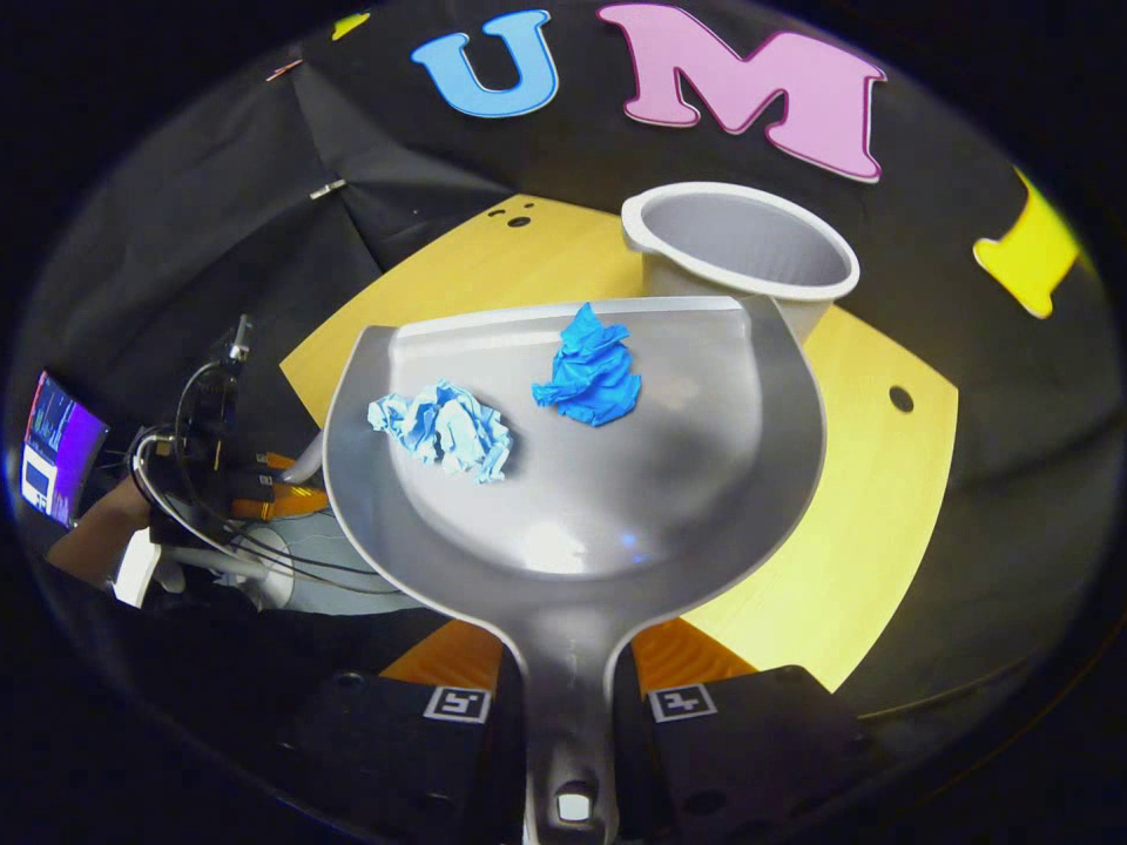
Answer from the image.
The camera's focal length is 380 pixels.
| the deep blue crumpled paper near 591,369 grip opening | 4.3 cm |
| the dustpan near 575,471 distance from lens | 16.3 cm |
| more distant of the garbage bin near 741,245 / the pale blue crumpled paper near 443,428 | The garbage bin |
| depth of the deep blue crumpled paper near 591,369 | 16.6 cm |
